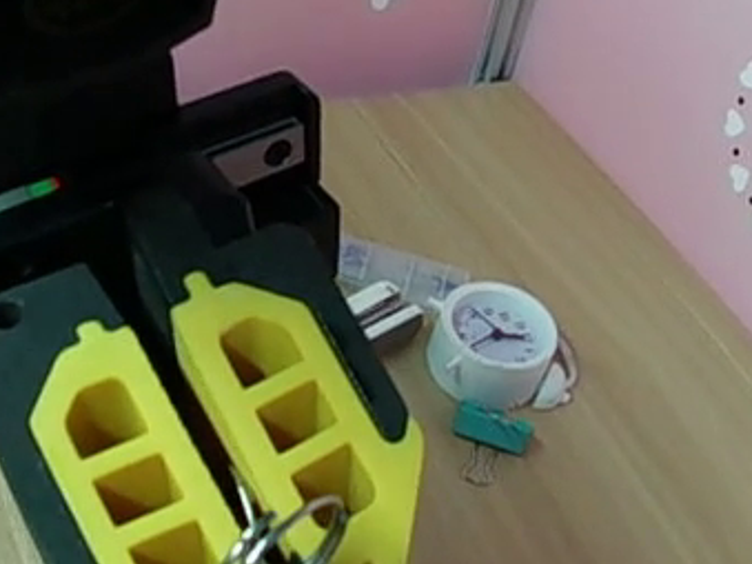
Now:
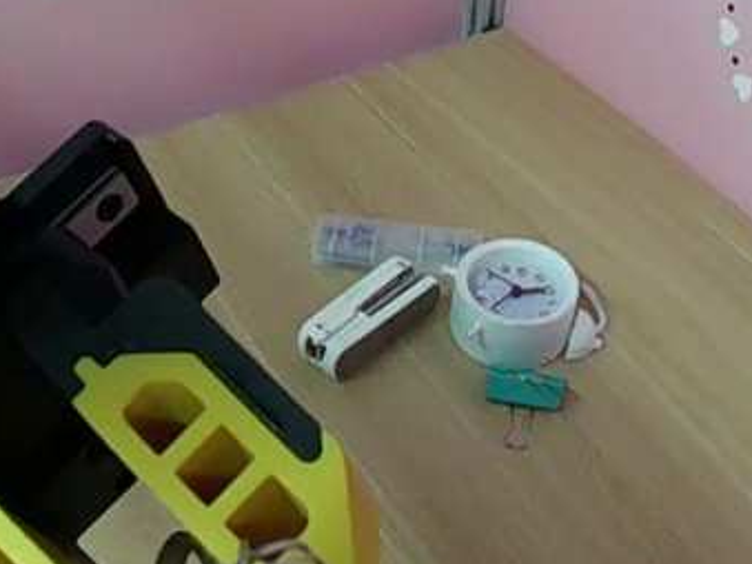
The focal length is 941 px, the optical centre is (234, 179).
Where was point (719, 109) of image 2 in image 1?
[712, 197]
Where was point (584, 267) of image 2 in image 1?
[563, 324]
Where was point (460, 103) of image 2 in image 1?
[462, 145]
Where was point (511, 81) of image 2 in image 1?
[513, 132]
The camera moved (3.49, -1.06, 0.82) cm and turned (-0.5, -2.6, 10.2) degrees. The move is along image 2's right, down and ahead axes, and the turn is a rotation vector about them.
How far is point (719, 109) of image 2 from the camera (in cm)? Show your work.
In image 1: (712, 197)
Lens distortion: too large to triangulate
Depth ≈ 71.9 cm
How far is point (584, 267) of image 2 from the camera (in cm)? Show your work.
In image 1: (563, 324)
Lens distortion: too large to triangulate
Depth ≈ 66.9 cm
